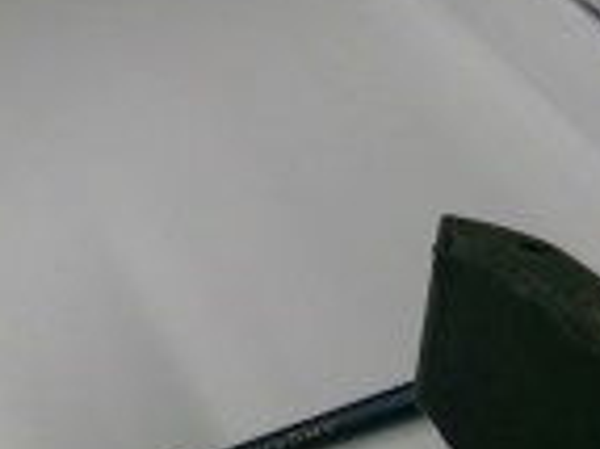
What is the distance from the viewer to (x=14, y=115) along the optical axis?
0.244 meters

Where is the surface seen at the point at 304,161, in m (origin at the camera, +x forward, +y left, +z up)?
(0.238, 0.000, 0.016)

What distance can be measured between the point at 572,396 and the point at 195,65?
0.637 feet

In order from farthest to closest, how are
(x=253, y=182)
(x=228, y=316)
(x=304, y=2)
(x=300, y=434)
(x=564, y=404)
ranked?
(x=304, y=2) → (x=253, y=182) → (x=228, y=316) → (x=300, y=434) → (x=564, y=404)

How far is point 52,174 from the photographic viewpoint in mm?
231

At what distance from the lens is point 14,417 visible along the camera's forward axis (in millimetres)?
189

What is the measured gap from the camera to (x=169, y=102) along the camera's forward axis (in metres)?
0.249

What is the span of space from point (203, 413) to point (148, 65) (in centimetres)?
10.9

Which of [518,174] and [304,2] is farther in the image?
[304,2]

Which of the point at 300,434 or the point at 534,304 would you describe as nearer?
the point at 534,304

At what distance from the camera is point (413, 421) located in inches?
7.74

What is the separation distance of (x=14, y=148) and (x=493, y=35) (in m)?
0.135

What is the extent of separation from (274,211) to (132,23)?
8.3 cm

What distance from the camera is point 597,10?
0.274 meters

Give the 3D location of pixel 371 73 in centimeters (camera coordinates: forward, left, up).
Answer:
(25.9, -1.8, 4.1)

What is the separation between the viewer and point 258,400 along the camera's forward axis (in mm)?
196

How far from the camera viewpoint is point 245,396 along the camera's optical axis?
0.197m

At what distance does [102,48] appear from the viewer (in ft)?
0.859

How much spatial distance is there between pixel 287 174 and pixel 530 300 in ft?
0.499

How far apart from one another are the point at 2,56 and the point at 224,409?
130 mm

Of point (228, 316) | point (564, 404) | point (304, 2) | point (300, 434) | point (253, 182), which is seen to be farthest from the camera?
point (304, 2)

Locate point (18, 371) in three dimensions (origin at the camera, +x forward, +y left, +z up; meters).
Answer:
(0.196, 0.062, -0.033)

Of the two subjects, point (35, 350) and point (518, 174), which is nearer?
point (35, 350)
